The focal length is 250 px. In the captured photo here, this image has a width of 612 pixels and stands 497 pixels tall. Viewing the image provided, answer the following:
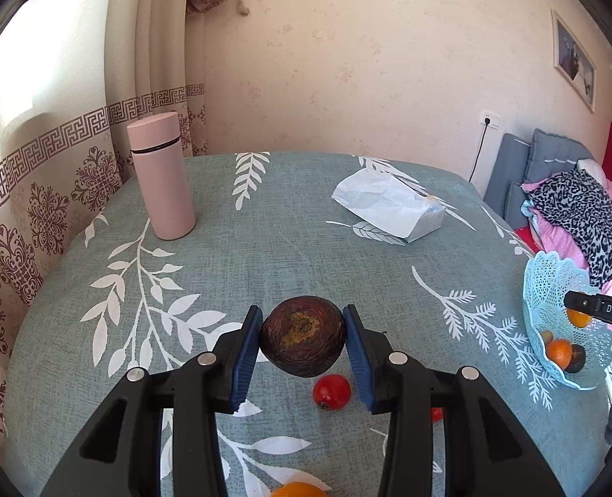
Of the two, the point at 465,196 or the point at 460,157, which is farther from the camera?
the point at 460,157

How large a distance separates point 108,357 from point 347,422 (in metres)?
0.22

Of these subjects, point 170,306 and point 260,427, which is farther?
point 170,306

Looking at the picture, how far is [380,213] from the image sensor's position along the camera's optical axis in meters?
0.31

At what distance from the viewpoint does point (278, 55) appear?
2.670 ft

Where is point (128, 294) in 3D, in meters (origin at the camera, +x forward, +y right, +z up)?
(0.216, -0.193, -0.051)

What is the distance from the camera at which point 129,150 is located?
1.390 feet

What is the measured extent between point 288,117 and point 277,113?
0.176 feet

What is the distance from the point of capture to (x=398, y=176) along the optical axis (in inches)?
18.29

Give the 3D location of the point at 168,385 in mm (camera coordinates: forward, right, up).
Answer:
(62, -44, -45)

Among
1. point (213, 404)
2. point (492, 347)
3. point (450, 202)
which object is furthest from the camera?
point (450, 202)

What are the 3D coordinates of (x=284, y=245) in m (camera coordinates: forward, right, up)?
(0.302, -0.027, 0.004)

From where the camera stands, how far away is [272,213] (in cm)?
35.1

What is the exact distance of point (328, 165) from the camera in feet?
1.47

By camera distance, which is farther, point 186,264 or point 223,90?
point 223,90

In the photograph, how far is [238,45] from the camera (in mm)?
758

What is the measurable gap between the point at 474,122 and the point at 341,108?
81.1cm

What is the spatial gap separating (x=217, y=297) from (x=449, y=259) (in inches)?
11.81

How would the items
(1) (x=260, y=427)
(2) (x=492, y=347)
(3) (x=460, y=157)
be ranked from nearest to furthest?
(1) (x=260, y=427) → (2) (x=492, y=347) → (3) (x=460, y=157)

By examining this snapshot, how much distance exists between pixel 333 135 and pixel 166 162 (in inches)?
38.87

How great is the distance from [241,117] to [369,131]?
0.60 metres

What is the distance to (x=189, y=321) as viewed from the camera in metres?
0.21

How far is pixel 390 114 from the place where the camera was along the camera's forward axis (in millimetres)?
1022
